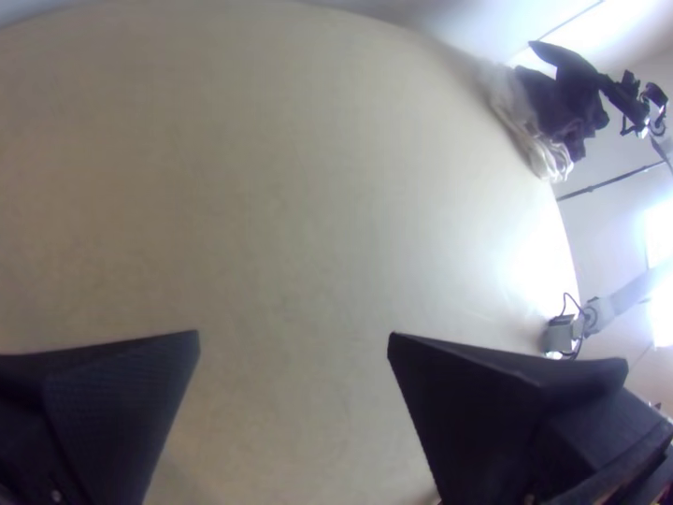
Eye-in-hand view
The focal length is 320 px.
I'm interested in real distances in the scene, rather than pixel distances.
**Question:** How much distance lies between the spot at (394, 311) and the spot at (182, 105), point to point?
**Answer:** About 30.9 cm.

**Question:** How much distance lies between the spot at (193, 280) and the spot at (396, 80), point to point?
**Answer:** About 41.5 cm.

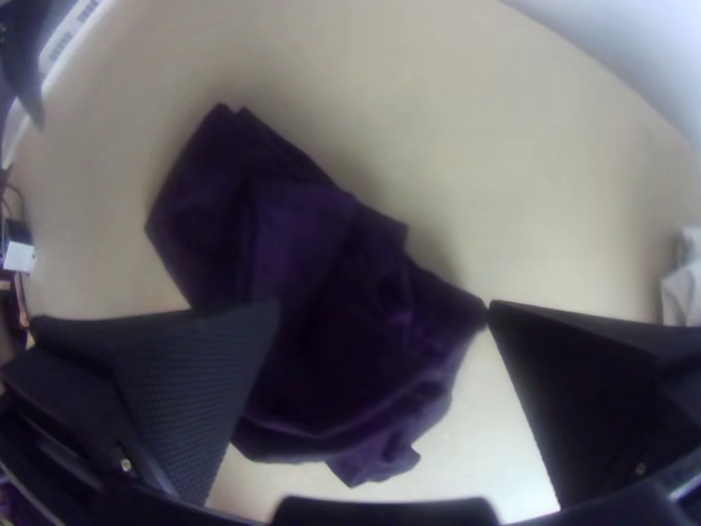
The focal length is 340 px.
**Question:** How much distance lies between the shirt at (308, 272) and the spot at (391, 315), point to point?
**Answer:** About 5.0 cm.

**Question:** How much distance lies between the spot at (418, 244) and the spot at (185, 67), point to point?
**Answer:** About 34.1 cm.

